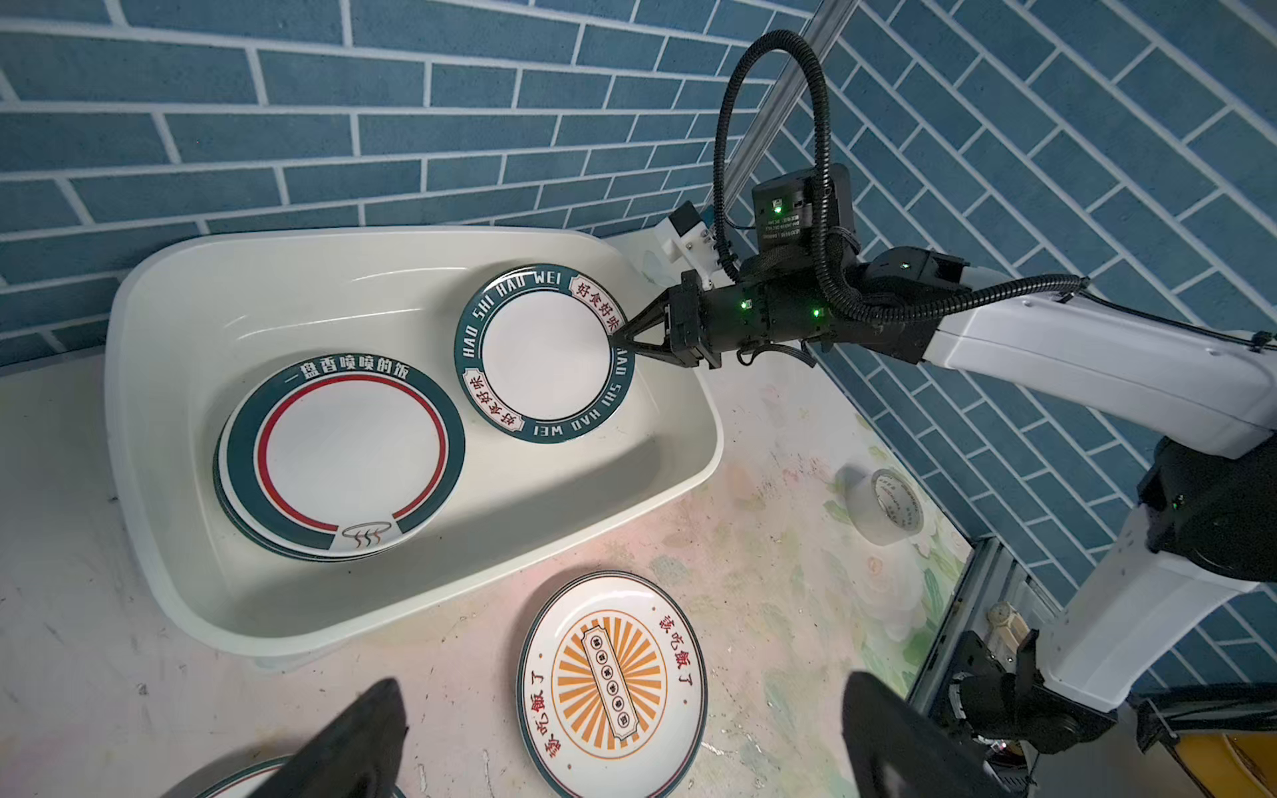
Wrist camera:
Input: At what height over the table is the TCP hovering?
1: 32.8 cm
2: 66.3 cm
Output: 1
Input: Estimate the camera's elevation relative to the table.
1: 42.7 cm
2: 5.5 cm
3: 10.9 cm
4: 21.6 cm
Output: 1
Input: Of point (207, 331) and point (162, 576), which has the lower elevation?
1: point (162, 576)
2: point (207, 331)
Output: 2
